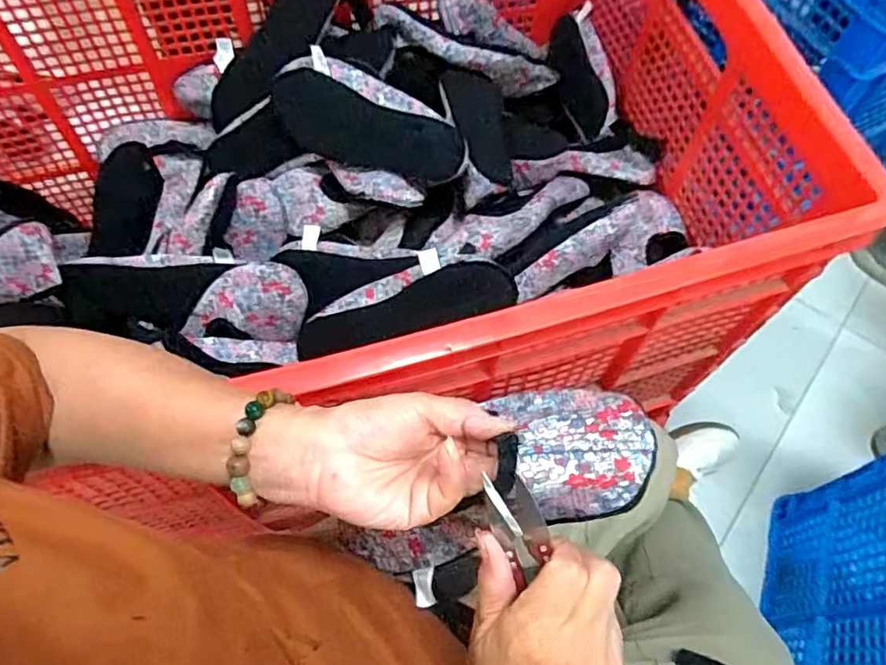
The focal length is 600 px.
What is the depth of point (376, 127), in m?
0.711
